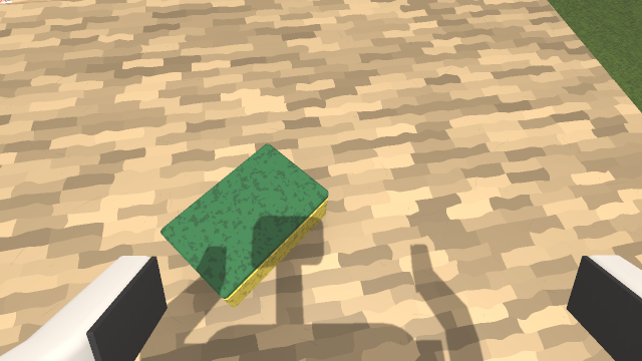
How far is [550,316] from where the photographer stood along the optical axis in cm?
21.3

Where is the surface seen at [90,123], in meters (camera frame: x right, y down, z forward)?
(-0.183, -0.045, 0.269)

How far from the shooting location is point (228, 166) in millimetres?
255

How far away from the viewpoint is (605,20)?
147.4cm

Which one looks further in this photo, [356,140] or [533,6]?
[533,6]

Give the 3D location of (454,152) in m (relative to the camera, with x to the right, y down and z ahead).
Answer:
(0.107, -0.022, 0.272)

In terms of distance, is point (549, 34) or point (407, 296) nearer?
point (407, 296)

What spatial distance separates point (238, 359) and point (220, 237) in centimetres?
7.1

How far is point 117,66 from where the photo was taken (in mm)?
301

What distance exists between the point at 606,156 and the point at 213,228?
0.310 meters

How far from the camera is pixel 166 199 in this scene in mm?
240

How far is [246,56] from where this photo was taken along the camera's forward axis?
31.5cm

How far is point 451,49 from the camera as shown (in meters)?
0.333

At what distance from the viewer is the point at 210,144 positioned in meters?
0.265

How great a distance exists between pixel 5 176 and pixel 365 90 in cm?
28.3

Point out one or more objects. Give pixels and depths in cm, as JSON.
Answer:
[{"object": "sponge", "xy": [248, 223], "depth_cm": 19.8}]

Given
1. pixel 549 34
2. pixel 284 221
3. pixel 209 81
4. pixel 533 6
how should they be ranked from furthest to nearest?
1. pixel 533 6
2. pixel 549 34
3. pixel 209 81
4. pixel 284 221

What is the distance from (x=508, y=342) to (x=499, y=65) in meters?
0.247
